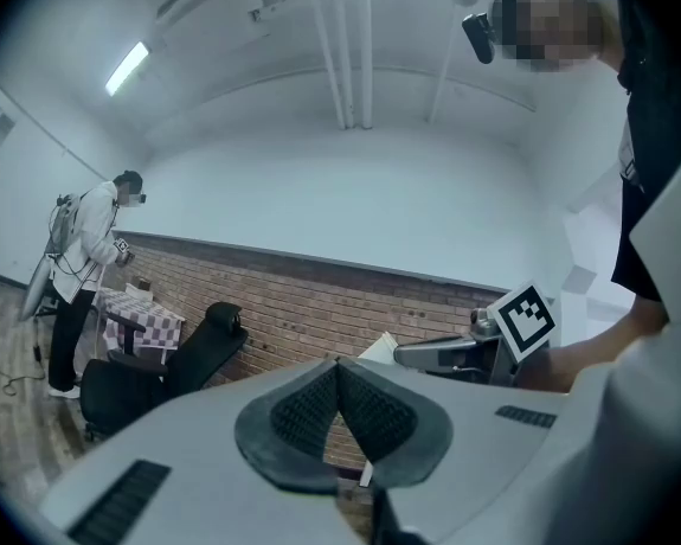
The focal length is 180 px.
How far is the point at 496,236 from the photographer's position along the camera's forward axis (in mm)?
1019

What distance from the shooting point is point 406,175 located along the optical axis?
1210 millimetres

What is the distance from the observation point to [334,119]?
4.925 feet

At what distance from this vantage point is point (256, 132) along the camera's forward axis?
5.185 feet

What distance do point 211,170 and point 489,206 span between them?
258.6 cm

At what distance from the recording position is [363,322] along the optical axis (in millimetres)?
1088

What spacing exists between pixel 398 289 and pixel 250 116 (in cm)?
265.8

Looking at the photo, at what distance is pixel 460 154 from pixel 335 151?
3.601ft

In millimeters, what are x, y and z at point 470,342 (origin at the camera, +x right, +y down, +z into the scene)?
(148, 80, 171)

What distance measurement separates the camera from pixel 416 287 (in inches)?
44.06

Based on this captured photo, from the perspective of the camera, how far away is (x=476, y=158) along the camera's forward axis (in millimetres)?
1222

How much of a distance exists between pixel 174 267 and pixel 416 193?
2.21m

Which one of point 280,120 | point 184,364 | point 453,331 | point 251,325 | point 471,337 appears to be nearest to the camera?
point 471,337

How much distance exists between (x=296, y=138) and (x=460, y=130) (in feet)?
5.40

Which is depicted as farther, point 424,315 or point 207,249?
point 207,249

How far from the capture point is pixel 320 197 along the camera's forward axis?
1.22m

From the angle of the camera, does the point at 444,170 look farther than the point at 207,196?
No

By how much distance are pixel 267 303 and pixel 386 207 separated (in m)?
1.05

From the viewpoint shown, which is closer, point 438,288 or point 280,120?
point 438,288

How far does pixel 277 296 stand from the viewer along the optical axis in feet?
3.89

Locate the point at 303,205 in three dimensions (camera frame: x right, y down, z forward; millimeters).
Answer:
(-259, -477, 1212)

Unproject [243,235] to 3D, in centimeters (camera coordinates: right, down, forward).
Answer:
(-71.0, -27.5, 119.7)

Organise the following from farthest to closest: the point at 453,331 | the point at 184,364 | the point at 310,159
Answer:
the point at 310,159
the point at 453,331
the point at 184,364
